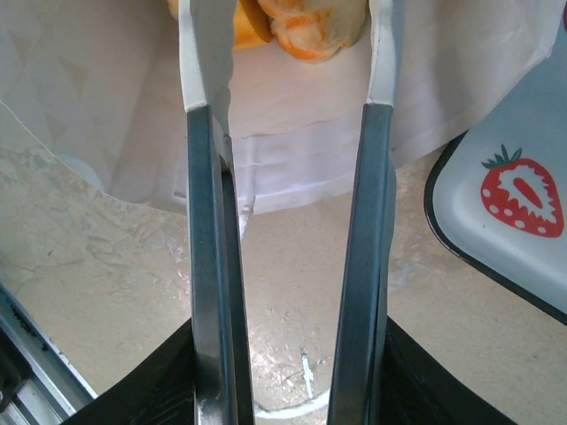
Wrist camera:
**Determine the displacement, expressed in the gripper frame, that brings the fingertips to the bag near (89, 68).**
left 9.7cm, up 5.7cm and forward 10.9cm

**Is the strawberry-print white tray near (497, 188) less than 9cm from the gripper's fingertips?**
no

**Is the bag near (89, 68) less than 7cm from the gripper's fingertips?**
no

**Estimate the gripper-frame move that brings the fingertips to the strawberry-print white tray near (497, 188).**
right 14.6cm, down 2.5cm and forward 15.3cm

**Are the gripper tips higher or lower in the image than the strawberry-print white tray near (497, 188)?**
lower

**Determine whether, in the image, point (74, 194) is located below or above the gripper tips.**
above

